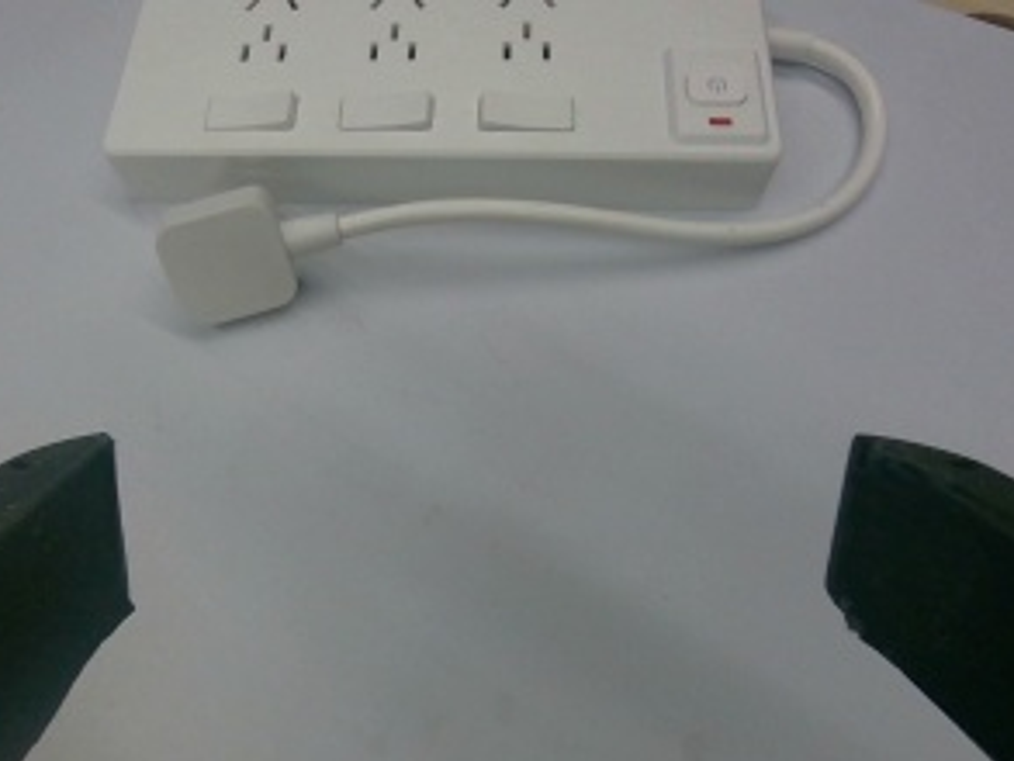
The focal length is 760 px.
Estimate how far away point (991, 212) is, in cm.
23.3
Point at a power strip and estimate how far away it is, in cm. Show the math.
Position in the image: (337, 102)
Edges: (115, 103), (773, 103)
Size in the image = 773 - 115 = 658 px
Actual size ~ 20.9 cm
Distance = focal length * actual size / size in the image = 760 * 20.9 / 658 = 24.1 cm
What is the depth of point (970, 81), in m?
0.252
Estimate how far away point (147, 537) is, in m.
0.218
